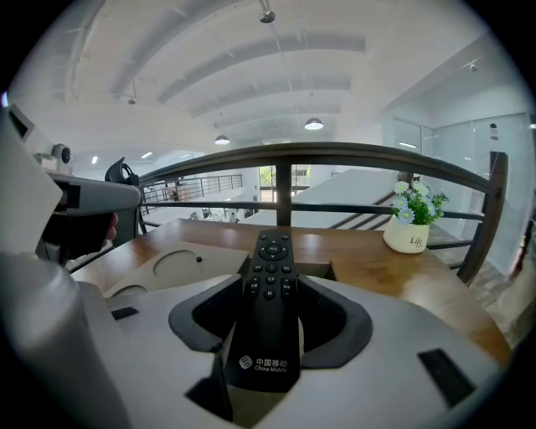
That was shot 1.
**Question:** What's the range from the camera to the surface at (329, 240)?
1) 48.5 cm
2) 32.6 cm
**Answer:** 2

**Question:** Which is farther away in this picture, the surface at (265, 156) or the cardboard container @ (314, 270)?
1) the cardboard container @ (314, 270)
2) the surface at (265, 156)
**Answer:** 2

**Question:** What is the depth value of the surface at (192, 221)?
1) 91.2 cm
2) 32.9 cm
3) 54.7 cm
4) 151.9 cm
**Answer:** 3

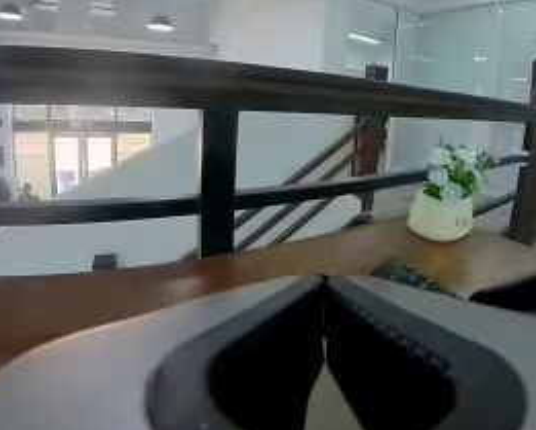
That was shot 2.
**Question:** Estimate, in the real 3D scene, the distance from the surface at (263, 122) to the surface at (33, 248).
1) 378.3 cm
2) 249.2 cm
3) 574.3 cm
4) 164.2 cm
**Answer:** 4

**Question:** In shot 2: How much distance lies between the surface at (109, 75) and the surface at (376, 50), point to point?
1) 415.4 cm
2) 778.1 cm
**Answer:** 1

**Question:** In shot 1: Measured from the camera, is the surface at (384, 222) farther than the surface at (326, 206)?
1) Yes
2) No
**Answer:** 1

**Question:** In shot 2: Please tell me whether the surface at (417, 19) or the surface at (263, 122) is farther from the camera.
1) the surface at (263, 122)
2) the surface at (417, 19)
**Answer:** 2

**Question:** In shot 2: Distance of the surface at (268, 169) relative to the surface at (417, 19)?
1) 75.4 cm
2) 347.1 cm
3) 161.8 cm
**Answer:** 2

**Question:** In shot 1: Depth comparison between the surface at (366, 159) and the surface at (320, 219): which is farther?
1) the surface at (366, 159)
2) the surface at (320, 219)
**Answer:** 2

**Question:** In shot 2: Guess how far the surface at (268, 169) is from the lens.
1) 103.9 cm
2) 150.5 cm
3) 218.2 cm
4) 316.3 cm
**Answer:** 3

